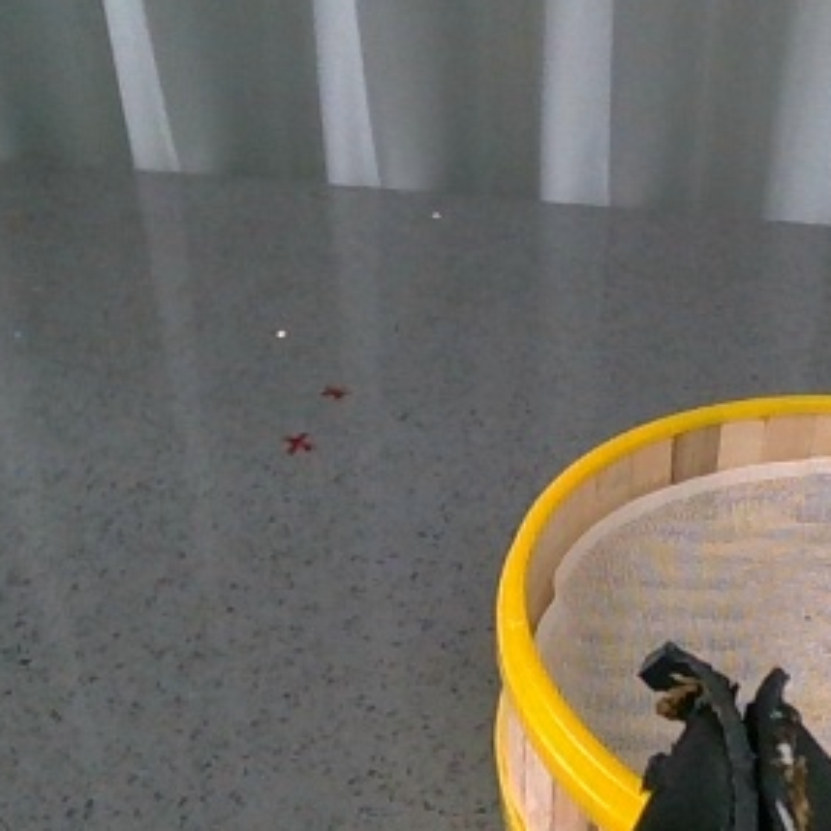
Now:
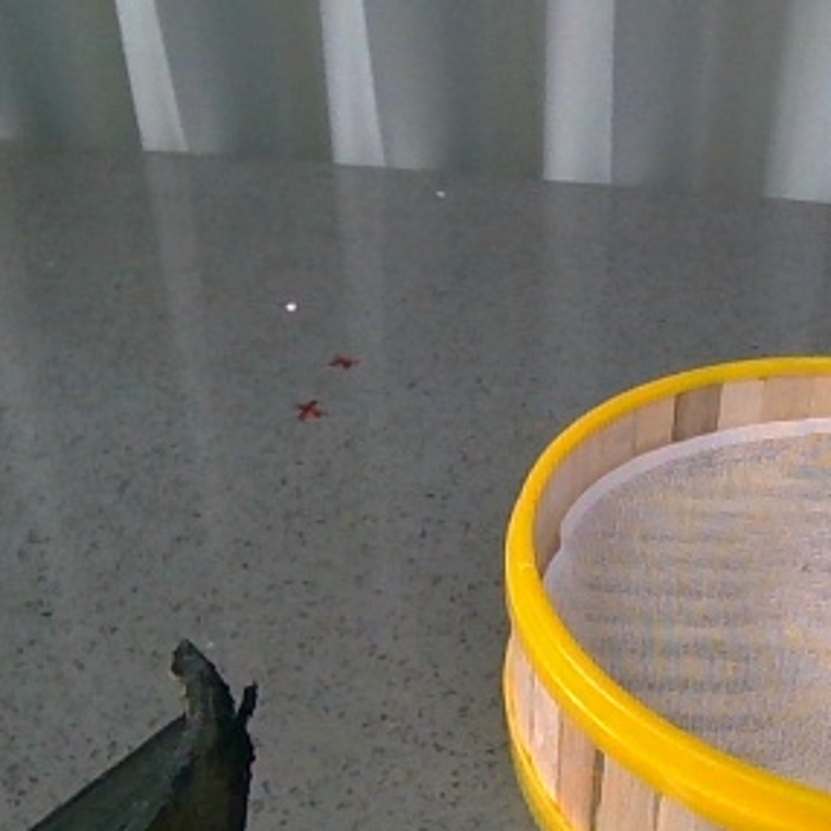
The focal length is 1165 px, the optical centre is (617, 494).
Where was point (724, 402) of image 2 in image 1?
[724, 443]
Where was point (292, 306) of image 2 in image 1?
[282, 333]
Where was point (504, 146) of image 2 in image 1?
[500, 167]
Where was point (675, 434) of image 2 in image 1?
[673, 476]
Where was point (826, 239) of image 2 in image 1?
[827, 263]
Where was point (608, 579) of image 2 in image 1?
[603, 630]
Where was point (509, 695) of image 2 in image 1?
[501, 754]
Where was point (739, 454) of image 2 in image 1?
[738, 496]
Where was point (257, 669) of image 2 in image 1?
[240, 721]
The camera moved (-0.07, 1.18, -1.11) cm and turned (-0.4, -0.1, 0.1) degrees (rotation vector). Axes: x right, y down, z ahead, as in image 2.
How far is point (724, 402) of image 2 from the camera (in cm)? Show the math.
In image 1: (724, 443)
Lens distortion: small
With the camera's turn undone = (724, 443) rotated by (0.4, 0.1, -0.1) degrees = (726, 435)
Shift in y = 435 - 402 = 33 px
Pixels from centre = 435 - 494 = -59 px
Depth = (focal length × move down - pixels from centre × move ahead) / shift = (1165 × 1.18 - (-59) × (-1.11)) / 33 = (1374.7 - 65.49) / 33 = 1309.21 / 33 = 39.7 cm
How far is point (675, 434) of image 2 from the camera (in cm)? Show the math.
In image 1: (673, 476)
Lens distortion: small
With the camera's turn undone = (673, 476) rotated by (0.4, 0.1, -0.1) degrees = (675, 468)
Shift in y = 468 - 434 = 34 px
Pixels from centre = 468 - 494 = -26 px
Depth = (focal length × move down - pixels from centre × move ahead) / shift = (1165 × 1.18 - (-26) × (-1.11)) / 34 = (1374.7 - 28.86) / 34 = 1345.84 / 34 = 39.6 cm
